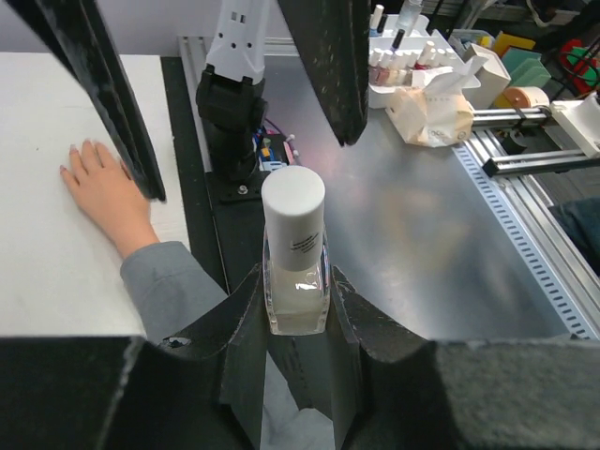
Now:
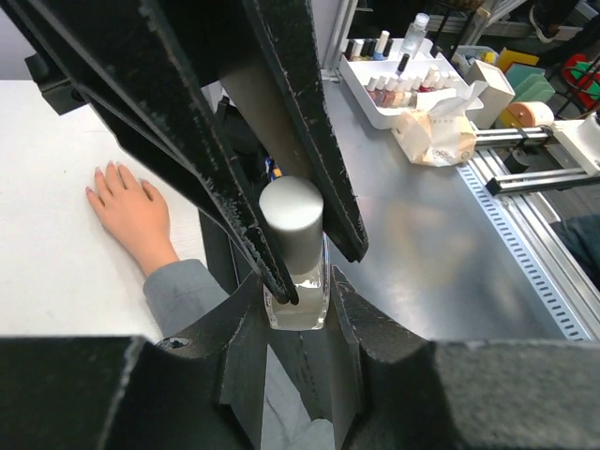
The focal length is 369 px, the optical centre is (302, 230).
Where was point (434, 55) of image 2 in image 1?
[430, 33]
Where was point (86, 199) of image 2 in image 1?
[60, 178]
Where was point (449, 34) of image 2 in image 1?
[445, 17]
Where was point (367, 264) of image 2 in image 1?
[360, 248]
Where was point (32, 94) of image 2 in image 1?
[1, 66]
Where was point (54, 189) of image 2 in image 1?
[26, 168]
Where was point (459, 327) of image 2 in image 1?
[454, 313]
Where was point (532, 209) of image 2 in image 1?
[529, 192]
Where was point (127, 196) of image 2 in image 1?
[105, 175]
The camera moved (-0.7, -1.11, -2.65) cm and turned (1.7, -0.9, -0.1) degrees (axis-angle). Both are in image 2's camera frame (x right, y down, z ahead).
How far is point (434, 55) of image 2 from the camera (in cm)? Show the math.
Same point in image 1: (430, 33)
Lens distortion: small
Without the rotation = (430, 33) rotated by (-1.7, 0.9, 0.1) degrees = (435, 46)
Shift in y = 46 - 55 = -9 px, too small to triangulate
Estimated depth: about 90.4 cm
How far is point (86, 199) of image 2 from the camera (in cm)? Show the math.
Same point in image 1: (60, 178)
Lens distortion: small
Without the rotation = (60, 178) rotated by (-1.7, 0.9, 0.1) degrees = (69, 189)
Shift in x = 69 - 86 = -17 px
Pixels from centre = 69 - 302 = -233 px
Depth = (focal length * move right - pixels from centre * move ahead) / shift = (369 * (-0.7) - (-233) * (-2.65)) / (-17) = (-258.3 - 617.45) / (-17) = -875.75 / (-17) = 51.5 cm
